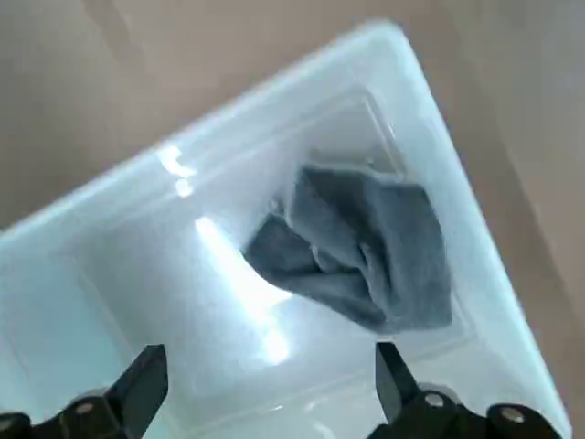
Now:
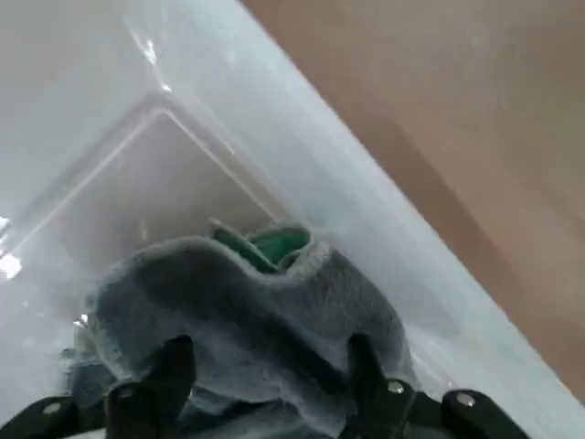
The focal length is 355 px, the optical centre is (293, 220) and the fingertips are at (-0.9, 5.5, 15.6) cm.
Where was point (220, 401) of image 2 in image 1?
[331, 261]
